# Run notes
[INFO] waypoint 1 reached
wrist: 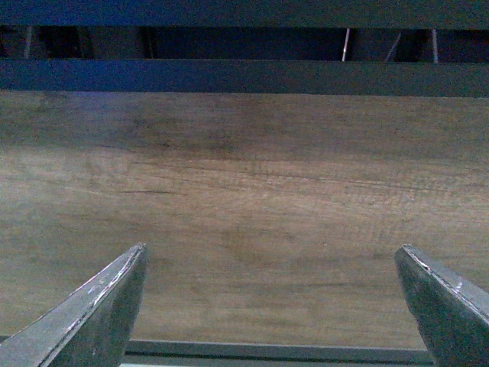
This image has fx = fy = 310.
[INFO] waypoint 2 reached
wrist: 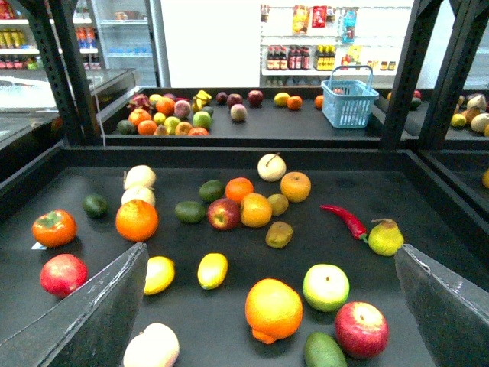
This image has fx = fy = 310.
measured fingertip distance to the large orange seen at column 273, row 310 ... 42.4 cm
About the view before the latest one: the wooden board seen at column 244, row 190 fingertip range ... 22.7 cm
